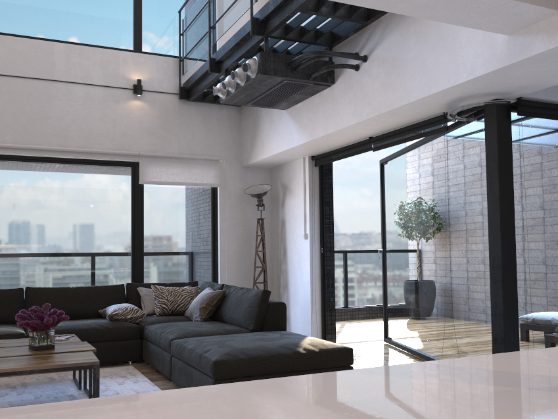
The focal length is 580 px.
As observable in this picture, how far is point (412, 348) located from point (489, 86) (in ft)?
9.42

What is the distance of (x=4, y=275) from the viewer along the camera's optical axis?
5.99 m

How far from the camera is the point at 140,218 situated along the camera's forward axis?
21.7 feet

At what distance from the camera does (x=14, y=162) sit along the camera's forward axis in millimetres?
6123

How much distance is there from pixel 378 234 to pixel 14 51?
130ft

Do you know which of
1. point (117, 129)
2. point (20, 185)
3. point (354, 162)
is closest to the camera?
point (20, 185)

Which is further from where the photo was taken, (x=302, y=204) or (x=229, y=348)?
(x=302, y=204)

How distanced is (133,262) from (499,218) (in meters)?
4.07

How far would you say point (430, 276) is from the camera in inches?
209

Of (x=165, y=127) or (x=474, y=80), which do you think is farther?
(x=165, y=127)

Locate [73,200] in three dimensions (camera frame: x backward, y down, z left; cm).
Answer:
(-635, -10, 224)

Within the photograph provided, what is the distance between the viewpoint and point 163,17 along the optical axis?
22.8 feet

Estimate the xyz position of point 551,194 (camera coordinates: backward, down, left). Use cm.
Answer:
(-437, -11, -203)

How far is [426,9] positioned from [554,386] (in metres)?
2.33

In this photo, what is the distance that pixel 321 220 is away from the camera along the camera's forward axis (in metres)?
6.40

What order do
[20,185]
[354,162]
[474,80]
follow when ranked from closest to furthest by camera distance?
1. [474,80]
2. [20,185]
3. [354,162]

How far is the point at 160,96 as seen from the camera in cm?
677

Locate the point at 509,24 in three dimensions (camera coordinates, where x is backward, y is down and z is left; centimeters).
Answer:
(-324, -102, -127)

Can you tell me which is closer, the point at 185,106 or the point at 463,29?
the point at 463,29

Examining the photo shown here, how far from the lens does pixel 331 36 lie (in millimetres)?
5138

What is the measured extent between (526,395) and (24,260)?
19.4ft

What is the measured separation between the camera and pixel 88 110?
21.0 ft

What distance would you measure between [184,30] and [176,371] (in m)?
4.12
